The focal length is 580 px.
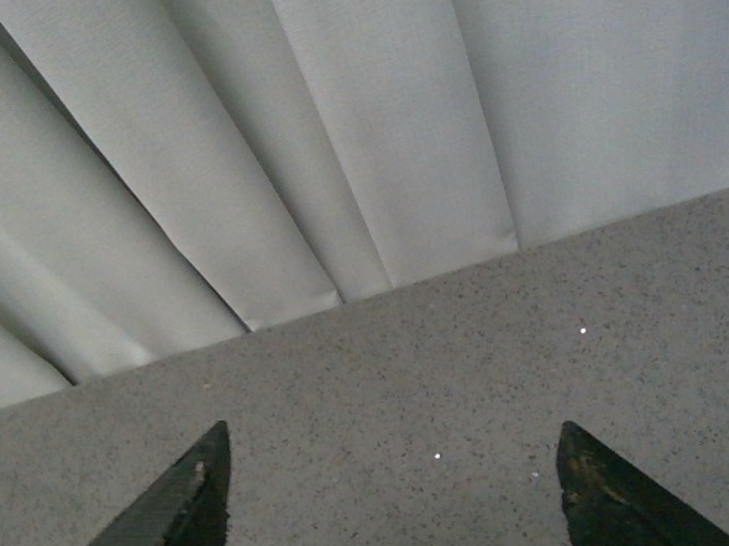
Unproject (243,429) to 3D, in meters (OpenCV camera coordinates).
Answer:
(-0.088, 0.113, 0.410)

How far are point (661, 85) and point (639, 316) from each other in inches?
5.37

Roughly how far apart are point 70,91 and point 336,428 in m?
0.254

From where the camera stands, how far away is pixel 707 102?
1.188 ft

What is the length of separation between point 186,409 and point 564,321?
0.934ft

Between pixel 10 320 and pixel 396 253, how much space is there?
33.9cm

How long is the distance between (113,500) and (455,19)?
15.42 inches

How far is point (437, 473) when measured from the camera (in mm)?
339

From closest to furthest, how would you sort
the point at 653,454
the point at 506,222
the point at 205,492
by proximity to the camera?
the point at 205,492, the point at 653,454, the point at 506,222

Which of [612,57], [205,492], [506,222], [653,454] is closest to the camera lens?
[205,492]

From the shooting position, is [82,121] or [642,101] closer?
[82,121]

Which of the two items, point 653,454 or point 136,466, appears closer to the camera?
point 653,454

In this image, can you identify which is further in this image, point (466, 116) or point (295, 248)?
point (295, 248)

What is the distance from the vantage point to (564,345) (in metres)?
0.368

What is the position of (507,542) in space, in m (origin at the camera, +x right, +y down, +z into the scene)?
(0.075, 0.142, 0.300)

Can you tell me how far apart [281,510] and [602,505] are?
31.0 centimetres

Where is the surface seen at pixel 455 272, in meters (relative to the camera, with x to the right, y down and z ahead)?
(0.067, 0.000, 0.440)

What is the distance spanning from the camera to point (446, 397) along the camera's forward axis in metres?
0.372

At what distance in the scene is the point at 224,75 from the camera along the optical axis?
0.345 metres

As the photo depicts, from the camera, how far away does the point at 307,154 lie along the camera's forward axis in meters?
0.379

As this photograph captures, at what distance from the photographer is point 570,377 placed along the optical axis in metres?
0.352

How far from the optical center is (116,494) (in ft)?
1.349

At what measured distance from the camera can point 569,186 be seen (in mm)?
419
